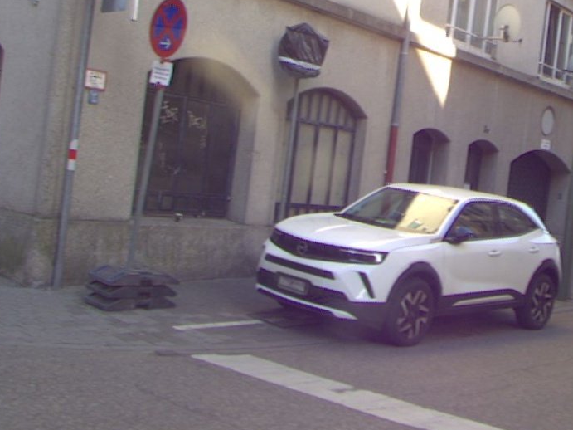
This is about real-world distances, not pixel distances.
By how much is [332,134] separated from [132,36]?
12.3 feet

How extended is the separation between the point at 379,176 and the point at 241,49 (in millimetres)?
3268

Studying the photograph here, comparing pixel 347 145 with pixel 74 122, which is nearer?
pixel 74 122

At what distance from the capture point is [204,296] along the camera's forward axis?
30.7 ft

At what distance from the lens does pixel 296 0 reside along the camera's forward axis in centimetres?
1058

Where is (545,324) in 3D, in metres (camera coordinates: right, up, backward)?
(3.19, -1.31, -9.79)

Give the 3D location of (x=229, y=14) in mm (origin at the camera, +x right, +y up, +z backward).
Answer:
(-655, 2322, -9989)

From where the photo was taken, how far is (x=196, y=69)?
33.4 ft

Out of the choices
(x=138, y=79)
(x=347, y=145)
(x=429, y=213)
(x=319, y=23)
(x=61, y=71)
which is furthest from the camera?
(x=347, y=145)

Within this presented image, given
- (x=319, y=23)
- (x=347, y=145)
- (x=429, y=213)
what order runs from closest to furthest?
1. (x=429, y=213)
2. (x=319, y=23)
3. (x=347, y=145)

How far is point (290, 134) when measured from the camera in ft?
37.2

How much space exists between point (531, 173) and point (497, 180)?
2.37m

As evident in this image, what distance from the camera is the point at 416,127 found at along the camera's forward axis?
511 inches

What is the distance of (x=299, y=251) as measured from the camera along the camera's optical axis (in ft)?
26.5

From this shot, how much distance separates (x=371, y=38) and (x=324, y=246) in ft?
16.1

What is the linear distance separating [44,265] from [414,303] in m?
3.72

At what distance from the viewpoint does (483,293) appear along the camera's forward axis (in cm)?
878

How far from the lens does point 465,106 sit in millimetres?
13925

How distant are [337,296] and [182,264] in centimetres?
280

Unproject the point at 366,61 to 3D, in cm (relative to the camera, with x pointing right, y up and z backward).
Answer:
(120, 217, -1190)

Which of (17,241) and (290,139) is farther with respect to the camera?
(290,139)

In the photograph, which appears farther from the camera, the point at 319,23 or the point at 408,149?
the point at 408,149

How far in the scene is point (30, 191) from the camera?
8.83m
